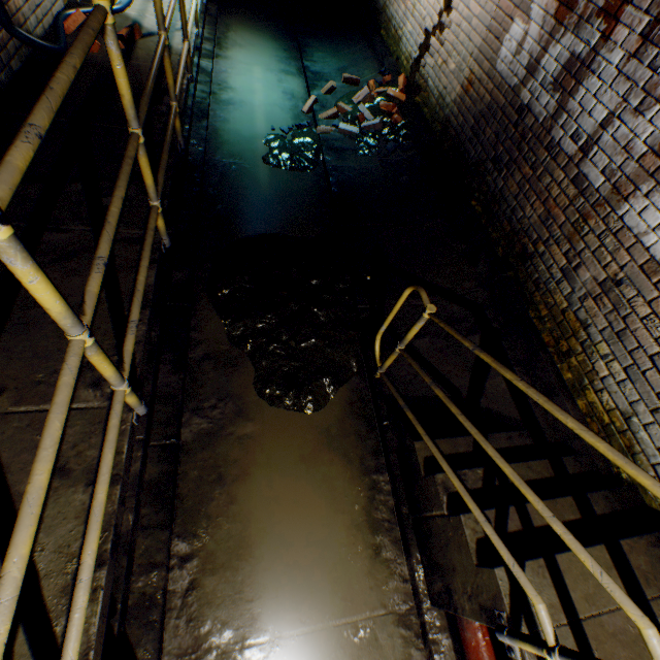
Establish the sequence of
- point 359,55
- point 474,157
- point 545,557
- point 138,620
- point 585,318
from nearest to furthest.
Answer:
point 545,557
point 138,620
point 585,318
point 474,157
point 359,55

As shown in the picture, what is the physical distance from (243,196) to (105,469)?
12.1 feet

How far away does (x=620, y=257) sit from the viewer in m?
2.38

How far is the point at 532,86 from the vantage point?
3.08 metres

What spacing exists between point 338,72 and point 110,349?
6.91 meters

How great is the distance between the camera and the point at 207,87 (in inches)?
204

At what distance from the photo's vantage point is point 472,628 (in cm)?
193

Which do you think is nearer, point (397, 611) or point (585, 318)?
point (397, 611)

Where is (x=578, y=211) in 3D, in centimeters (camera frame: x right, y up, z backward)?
(201, 96, -268)

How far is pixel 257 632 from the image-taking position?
6.89 feet

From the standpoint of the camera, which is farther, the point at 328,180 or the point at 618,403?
the point at 328,180

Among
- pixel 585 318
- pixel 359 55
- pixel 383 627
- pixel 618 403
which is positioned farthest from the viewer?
pixel 359 55

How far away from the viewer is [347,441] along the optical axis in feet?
9.38

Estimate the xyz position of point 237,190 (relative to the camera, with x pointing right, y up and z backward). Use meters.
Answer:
(-1.19, 1.80, -4.25)

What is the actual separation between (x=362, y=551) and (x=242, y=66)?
25.0 feet

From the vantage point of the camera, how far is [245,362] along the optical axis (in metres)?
3.04

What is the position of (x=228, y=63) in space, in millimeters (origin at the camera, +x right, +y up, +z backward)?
(-1846, 4844, -5996)

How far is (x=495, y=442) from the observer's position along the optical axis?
2.62 metres

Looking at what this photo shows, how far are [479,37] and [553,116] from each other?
5.72 ft

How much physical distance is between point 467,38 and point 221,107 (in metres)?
3.58

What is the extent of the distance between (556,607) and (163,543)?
2263 millimetres

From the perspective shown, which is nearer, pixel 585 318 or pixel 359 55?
pixel 585 318

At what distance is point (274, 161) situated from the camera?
465 cm
